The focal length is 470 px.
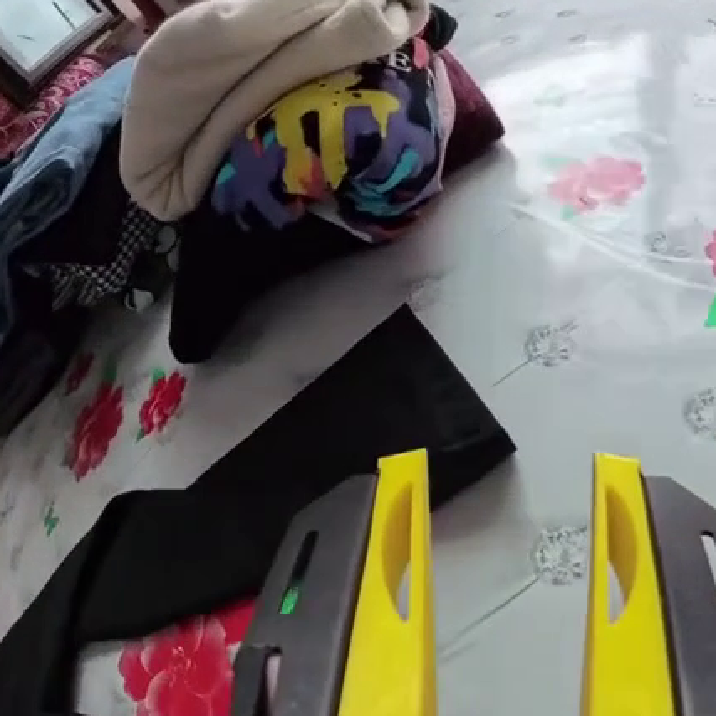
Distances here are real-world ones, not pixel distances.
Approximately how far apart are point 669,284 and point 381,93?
0.906ft

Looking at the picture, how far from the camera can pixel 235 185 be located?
394 millimetres

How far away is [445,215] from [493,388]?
22.4cm

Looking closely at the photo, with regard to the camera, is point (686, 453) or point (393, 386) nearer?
point (686, 453)

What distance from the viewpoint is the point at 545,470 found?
28.3 cm

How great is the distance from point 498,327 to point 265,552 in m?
0.26

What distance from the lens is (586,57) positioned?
55.4cm

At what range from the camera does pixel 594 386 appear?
29.8 centimetres

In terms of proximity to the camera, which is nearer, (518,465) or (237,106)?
(518,465)

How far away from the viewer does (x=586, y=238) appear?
1.226ft

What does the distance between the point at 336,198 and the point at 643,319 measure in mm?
300

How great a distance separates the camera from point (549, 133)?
19.07 inches

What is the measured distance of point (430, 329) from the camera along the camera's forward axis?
1.331 feet

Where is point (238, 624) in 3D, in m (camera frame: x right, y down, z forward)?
(-0.110, 0.212, 0.350)

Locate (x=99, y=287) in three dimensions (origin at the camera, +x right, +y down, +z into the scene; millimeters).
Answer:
(-378, -114, 659)

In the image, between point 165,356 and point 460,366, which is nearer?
point 460,366

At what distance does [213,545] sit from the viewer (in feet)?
1.31

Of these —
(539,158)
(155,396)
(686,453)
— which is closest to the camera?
(686,453)

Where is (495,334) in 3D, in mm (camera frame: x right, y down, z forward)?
(108, -21, 366)

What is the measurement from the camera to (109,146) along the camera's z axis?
1.819 feet

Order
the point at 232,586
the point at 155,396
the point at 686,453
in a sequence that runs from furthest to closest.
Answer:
the point at 155,396 > the point at 232,586 > the point at 686,453

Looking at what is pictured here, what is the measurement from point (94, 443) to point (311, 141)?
54.4cm

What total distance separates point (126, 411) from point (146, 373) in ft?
0.20
